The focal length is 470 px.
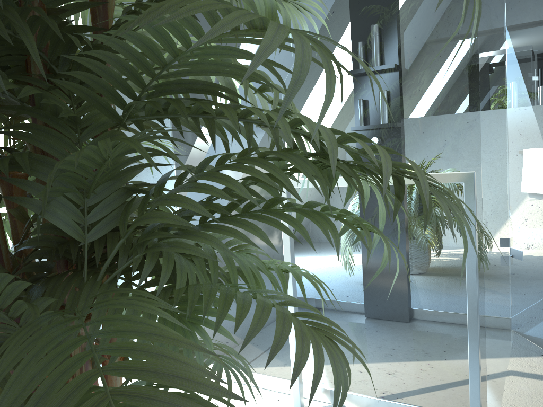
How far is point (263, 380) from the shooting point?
1.92 m

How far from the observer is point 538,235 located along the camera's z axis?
2089 millimetres

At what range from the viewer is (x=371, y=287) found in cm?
164

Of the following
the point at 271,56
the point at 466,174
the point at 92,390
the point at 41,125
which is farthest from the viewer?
the point at 271,56

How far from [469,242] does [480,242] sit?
0.13m

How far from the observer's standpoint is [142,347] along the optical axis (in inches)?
13.2

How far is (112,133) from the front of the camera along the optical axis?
0.56 meters

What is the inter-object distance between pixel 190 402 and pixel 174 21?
0.92 ft

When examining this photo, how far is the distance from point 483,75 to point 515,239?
0.81 m

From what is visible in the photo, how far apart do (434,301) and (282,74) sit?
0.95 meters

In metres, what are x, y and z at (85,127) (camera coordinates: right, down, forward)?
(-0.23, -0.09, 0.57)

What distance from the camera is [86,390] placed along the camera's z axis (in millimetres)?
298

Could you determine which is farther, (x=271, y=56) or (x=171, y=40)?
(x=271, y=56)

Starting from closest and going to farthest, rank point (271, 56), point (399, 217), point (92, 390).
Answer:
1. point (92, 390)
2. point (399, 217)
3. point (271, 56)

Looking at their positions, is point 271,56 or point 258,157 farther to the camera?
point 271,56

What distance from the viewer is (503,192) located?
7.56 ft

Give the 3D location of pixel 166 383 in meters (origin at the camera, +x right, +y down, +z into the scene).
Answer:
(-0.07, 0.12, 0.30)

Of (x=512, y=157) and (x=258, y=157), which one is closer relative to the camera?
(x=258, y=157)

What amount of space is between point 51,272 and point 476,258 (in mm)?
1145

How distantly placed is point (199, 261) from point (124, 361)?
241mm

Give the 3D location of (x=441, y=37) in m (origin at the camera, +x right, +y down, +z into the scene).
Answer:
(0.52, -0.51, 1.43)

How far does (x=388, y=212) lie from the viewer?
1.76 ft

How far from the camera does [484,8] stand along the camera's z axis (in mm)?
2253
